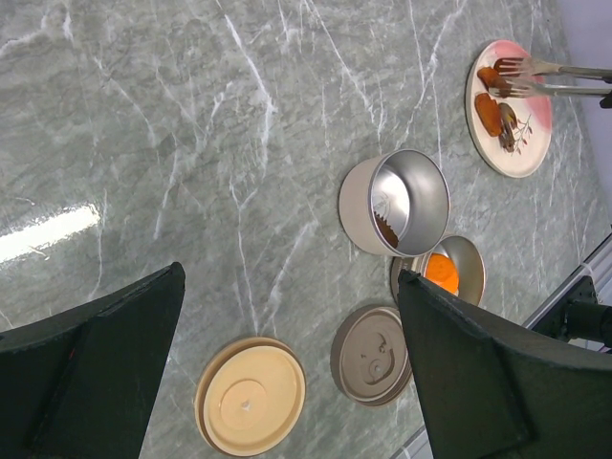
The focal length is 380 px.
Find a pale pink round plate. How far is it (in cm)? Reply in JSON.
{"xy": [534, 110], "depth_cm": 60.8}
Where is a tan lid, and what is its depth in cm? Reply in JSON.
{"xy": [251, 387], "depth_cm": 36.2}
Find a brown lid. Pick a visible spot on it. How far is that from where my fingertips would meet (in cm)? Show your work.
Where the fingertips would meet: pixel (289, 276), depth ≈ 14.9 cm
Brown lid: pixel (370, 363), depth ≈ 43.8 cm
Ahead = object depth - fingertip depth = 43.8 - 14.9 = 28.9 cm
Right of the fingertips ≈ 8.3 cm
Down from the fingertips ≈ 13.7 cm
Distance = sqrt(ahead^2 + right^2 + down^2) = sqrt(28.9^2 + 8.3^2 + 13.7^2) = 33.0 cm
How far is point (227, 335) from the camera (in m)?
0.362
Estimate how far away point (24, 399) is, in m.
0.067
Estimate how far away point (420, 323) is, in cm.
12.0
